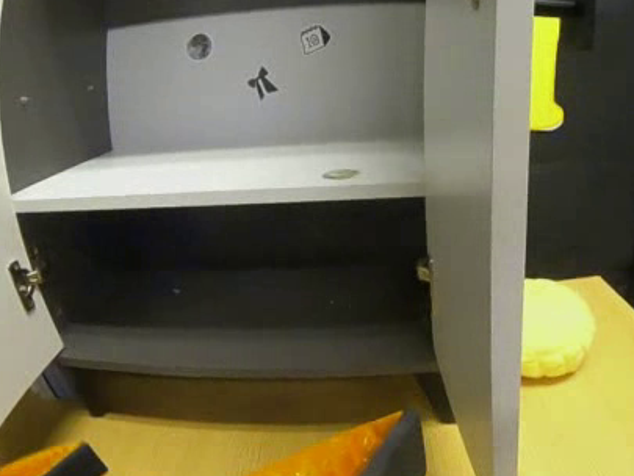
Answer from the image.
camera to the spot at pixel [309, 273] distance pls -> 743 millimetres.
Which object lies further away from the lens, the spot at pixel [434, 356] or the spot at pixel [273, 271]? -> The spot at pixel [273, 271].
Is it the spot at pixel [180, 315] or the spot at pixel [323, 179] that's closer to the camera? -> The spot at pixel [323, 179].
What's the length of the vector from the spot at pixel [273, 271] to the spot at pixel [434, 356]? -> 301 millimetres.
